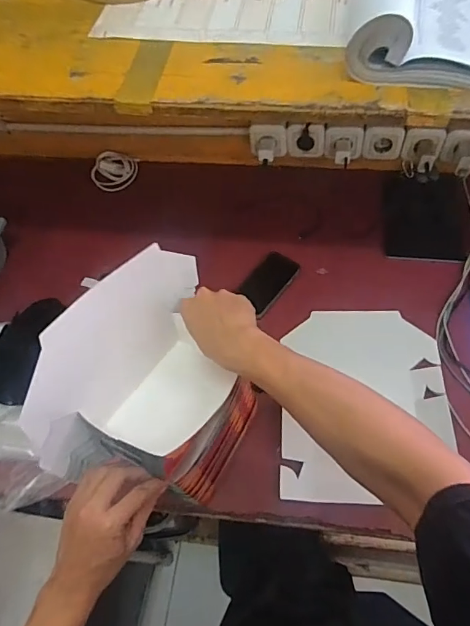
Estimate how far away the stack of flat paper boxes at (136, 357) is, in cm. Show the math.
Endpoints: (192, 255), (193, 501)
Physical size ≈ 31.1 cm
Size in pixels = √((193 − 192)² + (501 − 255)²) = 246 px
Focal length ≈ 450 px
Depth = focal length × physical size / size in pixels = 450 × 31.1 / 246 = 56.9 cm
